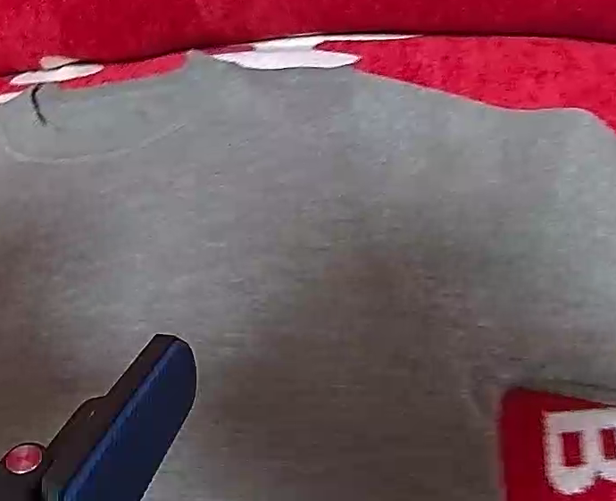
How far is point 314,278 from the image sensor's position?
0.215m

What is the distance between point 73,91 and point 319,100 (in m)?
0.184

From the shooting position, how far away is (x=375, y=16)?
1.047ft

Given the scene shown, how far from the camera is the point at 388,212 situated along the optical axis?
0.231 metres

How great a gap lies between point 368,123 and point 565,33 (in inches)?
6.48

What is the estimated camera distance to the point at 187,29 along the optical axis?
1.111ft

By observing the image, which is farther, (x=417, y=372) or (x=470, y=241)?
(x=470, y=241)

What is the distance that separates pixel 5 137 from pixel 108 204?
12.9 cm

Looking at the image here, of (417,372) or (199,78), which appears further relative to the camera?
(199,78)

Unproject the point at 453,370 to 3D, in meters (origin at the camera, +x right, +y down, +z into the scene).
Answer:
(0.048, 0.042, 0.181)

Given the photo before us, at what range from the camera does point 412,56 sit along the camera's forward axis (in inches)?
12.75

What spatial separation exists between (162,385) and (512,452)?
122mm

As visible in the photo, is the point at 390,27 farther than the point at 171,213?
Yes

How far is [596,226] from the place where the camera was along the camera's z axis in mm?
206

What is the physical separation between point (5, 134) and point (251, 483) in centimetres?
28.3

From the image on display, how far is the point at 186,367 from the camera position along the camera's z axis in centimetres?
11.7

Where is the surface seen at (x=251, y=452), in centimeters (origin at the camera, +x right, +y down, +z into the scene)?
(-2.1, 6.8, 17.7)

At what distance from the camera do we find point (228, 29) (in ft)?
1.109

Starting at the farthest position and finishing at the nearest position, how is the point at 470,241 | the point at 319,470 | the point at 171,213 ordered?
the point at 171,213 → the point at 470,241 → the point at 319,470

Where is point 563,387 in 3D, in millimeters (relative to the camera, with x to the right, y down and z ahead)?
(86, 50, 172)

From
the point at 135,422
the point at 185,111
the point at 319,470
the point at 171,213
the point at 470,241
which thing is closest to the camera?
the point at 135,422

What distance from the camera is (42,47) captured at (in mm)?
359

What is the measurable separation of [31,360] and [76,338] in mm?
24
